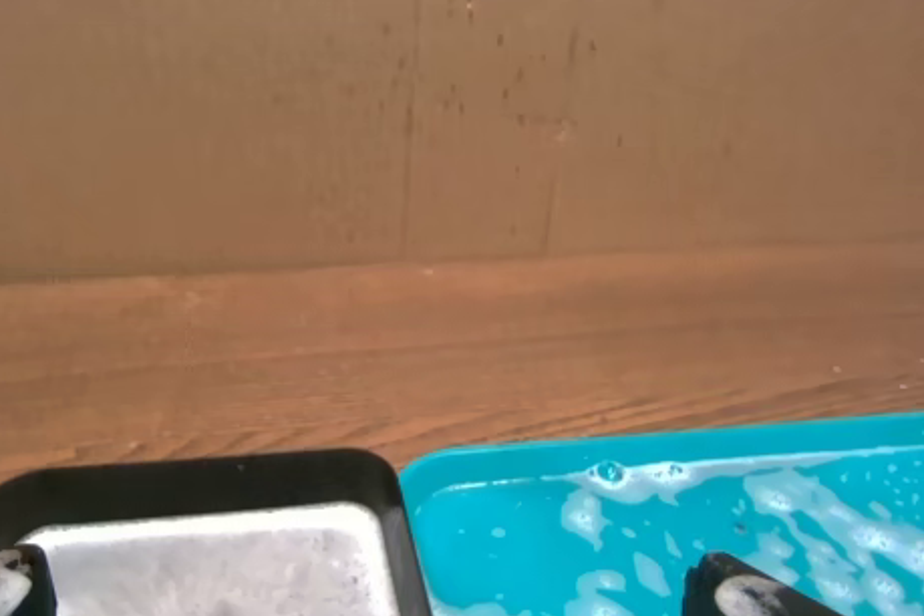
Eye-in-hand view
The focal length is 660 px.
The Euclidean distance from the gripper fingertips to the tray at (566, 528) is 0.260 meters.
